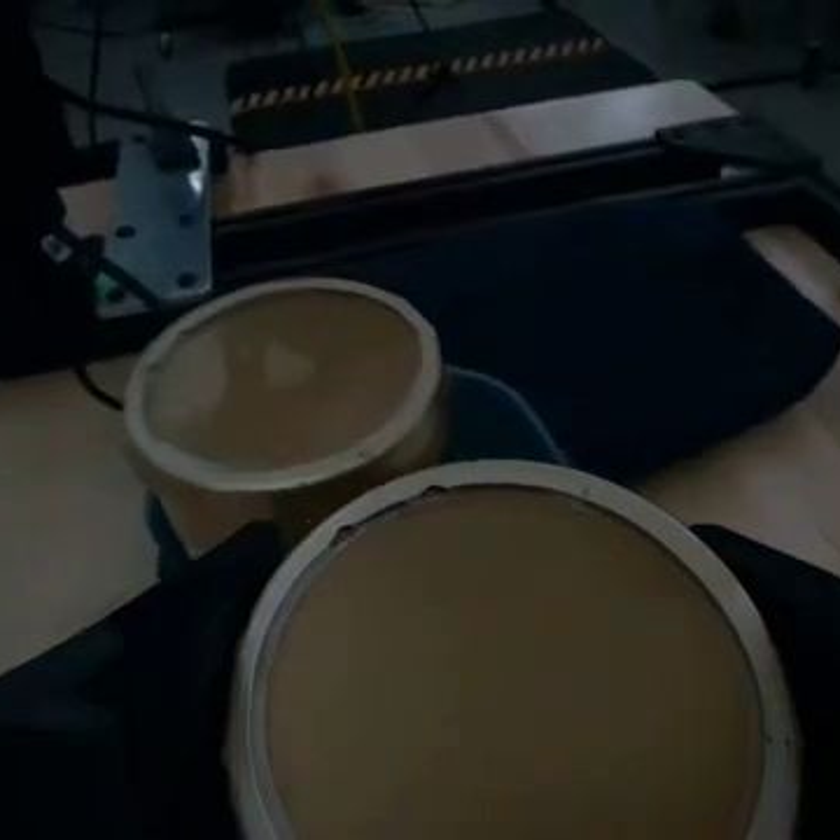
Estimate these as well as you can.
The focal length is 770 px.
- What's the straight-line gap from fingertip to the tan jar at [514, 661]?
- 2.8 cm
